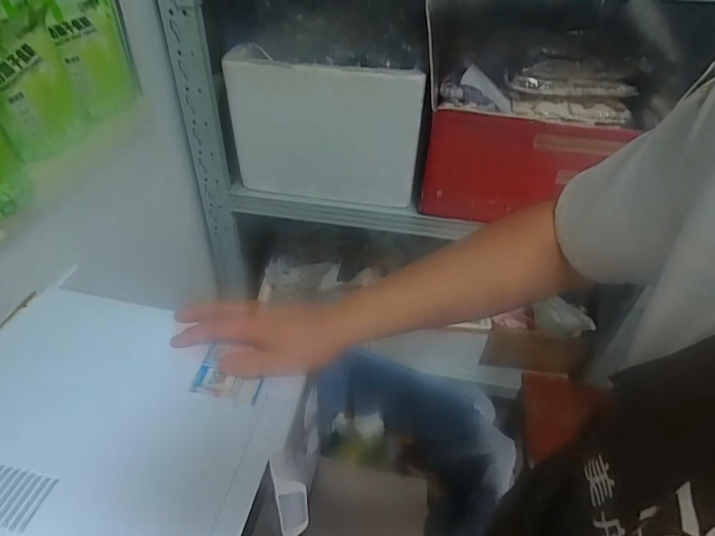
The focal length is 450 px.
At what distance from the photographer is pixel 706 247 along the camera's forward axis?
10.84 inches

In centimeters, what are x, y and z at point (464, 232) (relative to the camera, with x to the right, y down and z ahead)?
(25.7, -8.5, 108.9)

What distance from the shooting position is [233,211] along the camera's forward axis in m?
1.18

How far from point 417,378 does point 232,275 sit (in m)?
0.62

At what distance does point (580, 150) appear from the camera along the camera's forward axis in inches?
35.52

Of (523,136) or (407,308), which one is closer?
(407,308)

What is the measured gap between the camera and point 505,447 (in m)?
0.95

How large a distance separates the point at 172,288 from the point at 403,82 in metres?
0.83

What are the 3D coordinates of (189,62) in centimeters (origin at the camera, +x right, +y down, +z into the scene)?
(-34.3, -41.9, 89.9)

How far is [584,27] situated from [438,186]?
1.514 feet

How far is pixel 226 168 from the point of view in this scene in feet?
3.65

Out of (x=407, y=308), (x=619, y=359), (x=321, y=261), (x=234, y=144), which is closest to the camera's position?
(x=407, y=308)

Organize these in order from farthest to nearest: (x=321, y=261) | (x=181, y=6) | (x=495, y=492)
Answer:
1. (x=321, y=261)
2. (x=495, y=492)
3. (x=181, y=6)

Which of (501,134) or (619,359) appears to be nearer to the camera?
(501,134)

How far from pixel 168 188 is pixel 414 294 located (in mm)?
839

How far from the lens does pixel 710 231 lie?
0.27 m

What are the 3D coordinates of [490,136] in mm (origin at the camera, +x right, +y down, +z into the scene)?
(265, -262, 906)

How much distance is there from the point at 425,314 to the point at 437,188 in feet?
2.10

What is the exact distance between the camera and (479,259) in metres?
0.44

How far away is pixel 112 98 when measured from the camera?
2.585ft

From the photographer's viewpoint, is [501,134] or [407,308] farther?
[501,134]

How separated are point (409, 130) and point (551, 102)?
11.95 inches

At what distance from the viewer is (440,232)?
3.604ft
